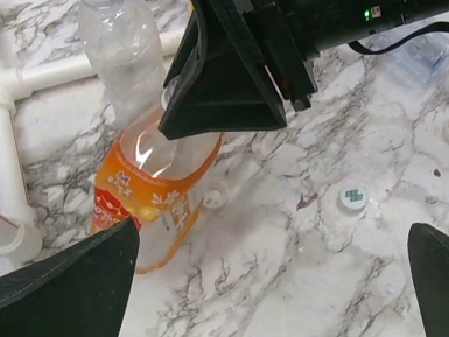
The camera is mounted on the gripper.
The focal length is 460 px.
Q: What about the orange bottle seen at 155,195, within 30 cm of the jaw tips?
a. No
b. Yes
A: b
